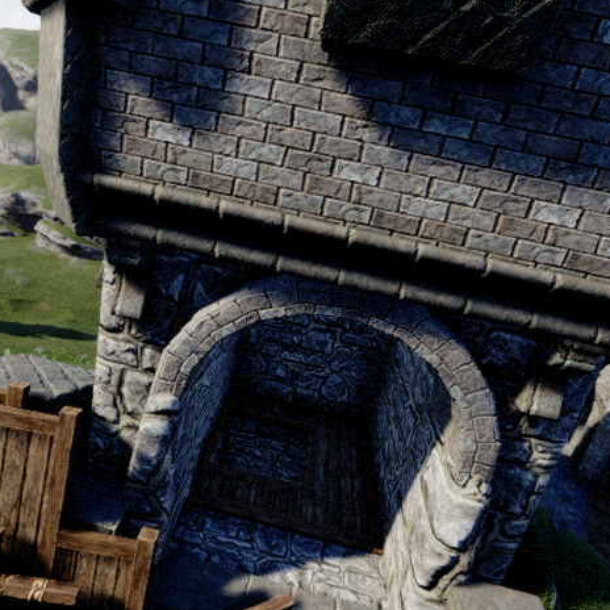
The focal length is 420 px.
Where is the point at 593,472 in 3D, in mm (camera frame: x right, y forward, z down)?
(10071, 15756, 5824)

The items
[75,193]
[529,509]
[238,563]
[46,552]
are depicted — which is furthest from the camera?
[238,563]

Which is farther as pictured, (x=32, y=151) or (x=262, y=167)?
(x=32, y=151)

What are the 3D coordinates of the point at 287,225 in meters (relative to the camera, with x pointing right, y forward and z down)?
(-0.15, 3.28, -0.63)

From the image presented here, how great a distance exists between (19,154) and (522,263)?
274 feet

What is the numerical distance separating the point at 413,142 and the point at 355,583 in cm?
535

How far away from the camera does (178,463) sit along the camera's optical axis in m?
4.76

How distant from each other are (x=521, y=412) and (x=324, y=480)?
396 centimetres

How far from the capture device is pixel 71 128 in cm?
311

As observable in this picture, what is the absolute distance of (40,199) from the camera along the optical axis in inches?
2135

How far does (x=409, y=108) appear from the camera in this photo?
9.90 ft

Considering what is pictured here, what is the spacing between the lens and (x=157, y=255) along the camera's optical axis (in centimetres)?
401

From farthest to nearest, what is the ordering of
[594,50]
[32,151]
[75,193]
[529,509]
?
[32,151] > [529,509] > [75,193] > [594,50]

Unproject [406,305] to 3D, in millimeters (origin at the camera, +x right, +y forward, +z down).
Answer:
(882, 3751, -5)

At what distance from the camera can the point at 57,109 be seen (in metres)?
3.03

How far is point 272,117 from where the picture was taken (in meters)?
3.09

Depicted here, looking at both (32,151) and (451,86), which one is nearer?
(451,86)

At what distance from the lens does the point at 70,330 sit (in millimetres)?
36380

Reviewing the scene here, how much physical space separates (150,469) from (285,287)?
2.47m

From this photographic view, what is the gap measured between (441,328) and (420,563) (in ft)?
8.82

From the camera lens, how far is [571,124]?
118 inches

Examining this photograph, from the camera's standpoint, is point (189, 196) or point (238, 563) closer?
point (189, 196)

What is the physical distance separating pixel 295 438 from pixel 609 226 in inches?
291
